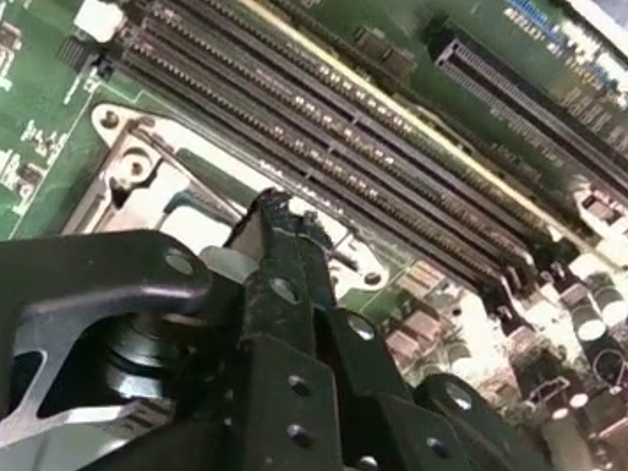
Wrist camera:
How far away from the viewer does the spot at 397,468 sit?
8.7 cm.

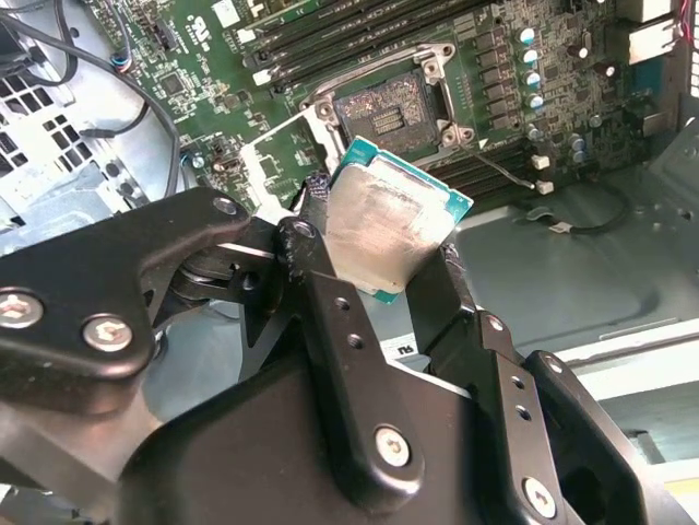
How far away from the viewer does the spot at 184,160 sit?
30.2 cm.

